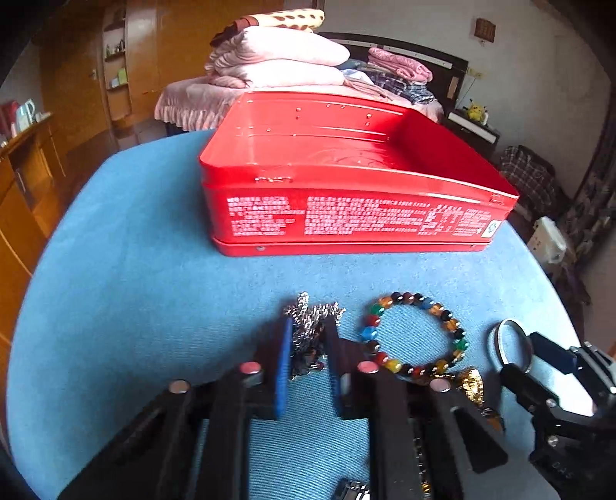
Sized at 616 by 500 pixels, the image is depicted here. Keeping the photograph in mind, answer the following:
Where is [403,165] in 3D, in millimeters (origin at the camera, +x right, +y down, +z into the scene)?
(126, -127, 277)

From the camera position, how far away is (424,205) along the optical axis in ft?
0.446

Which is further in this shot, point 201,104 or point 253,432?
point 201,104

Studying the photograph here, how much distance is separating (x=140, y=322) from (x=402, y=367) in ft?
0.508

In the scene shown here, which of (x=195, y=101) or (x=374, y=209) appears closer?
(x=374, y=209)

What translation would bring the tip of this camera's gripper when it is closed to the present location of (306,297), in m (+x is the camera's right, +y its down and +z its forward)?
(-0.001, -0.014, 0.007)

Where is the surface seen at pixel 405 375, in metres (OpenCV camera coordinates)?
(0.052, 0.061, 0.110)

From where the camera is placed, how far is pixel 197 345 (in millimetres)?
114

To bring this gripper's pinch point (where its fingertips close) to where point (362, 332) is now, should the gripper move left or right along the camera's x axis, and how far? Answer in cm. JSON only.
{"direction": "right", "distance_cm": 3.1}

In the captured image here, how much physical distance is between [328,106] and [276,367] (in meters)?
0.318

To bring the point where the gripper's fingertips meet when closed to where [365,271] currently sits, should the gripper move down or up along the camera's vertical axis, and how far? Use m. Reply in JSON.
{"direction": "up", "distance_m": 0.028}

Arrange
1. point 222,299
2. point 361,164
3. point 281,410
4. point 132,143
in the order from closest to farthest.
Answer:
point 281,410
point 222,299
point 361,164
point 132,143

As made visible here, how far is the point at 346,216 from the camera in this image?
0.454 ft

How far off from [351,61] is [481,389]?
2730mm

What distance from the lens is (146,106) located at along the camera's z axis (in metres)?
1.959

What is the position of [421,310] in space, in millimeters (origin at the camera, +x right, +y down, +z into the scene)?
(74, 31, 139)

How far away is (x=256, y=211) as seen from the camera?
0.421ft

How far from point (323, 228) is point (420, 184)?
0.065 meters

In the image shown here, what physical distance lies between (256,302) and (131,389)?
9.5 cm

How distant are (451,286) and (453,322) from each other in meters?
0.035

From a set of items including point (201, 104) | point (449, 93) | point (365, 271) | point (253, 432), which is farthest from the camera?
point (449, 93)

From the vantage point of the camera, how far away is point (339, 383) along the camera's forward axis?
0.238 feet

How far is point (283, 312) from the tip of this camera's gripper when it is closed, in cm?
1.5

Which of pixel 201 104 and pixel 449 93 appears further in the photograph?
pixel 449 93

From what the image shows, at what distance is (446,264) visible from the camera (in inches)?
6.65

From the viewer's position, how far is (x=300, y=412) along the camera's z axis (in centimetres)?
9.8

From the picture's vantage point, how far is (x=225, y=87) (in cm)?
83.5
